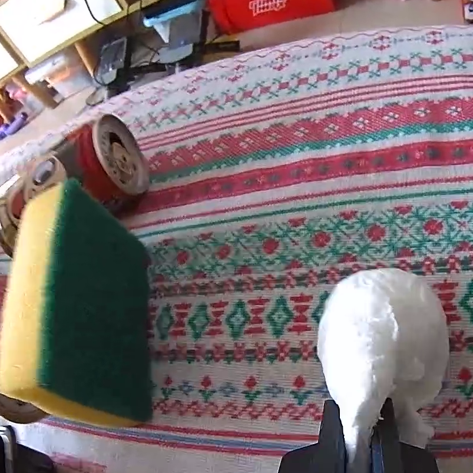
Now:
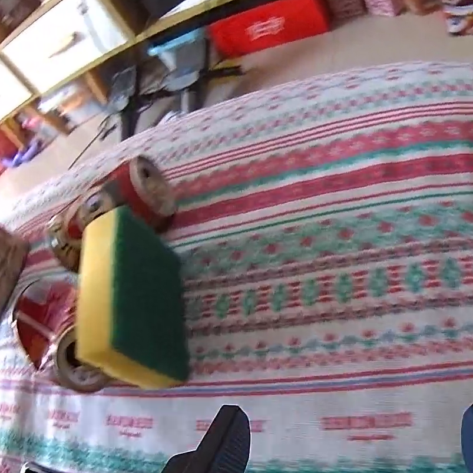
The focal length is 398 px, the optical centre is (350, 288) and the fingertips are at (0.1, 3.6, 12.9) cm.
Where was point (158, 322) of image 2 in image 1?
[107, 339]
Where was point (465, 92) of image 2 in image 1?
out of view
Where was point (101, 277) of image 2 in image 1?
[33, 273]
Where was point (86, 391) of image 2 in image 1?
[22, 419]
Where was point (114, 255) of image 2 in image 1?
[53, 244]
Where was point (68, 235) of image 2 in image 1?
[12, 212]
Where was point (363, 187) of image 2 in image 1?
[398, 171]
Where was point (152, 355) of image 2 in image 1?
[97, 391]
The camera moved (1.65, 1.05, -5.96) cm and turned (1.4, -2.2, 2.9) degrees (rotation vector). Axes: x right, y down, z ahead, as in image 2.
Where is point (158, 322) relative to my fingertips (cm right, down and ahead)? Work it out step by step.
In image 1: (107, 339)
Lens distortion: too large to triangulate
Depth by eye ≈ 19.3 cm
Right of the camera ≈ -10.2 cm
Down from the camera ≈ 1.8 cm
From the fingertips = (right, down, depth) - fingertips = (-10.2, 1.8, 19.3) - (0.1, 3.6, 12.9) = (-10.3, -1.8, 6.4) cm
Would the fingertips close on that exact spot? no
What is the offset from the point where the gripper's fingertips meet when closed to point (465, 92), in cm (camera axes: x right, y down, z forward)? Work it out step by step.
In image 1: out of view, so can't triangulate
Depth by eye ≈ 23.7 cm
Right of the camera ≈ 7.8 cm
Down from the camera ≈ -13.2 cm
From the fingertips = (right, down, depth) - fingertips = (7.8, -13.2, 23.7) - (0.1, 3.6, 12.9) = (7.7, -16.8, 10.8) cm
Would the fingertips close on that exact spot? no
